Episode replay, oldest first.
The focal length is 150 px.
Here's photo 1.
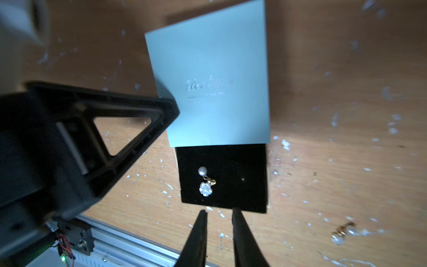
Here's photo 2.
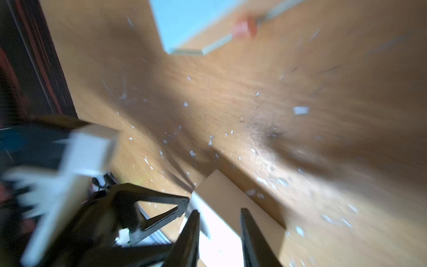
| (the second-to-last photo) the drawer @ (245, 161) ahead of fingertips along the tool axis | 4 centimeters |
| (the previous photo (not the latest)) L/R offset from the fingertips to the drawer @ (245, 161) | right by 2 centimeters |
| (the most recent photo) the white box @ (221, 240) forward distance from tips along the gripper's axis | 1 centimeter |
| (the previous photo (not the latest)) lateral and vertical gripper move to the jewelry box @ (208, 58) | left by 1 centimeter; up by 8 centimeters |
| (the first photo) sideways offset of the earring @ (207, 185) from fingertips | left by 1 centimeter |
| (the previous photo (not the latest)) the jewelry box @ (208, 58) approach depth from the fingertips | 6 centimeters |
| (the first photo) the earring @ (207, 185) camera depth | 14 centimeters |
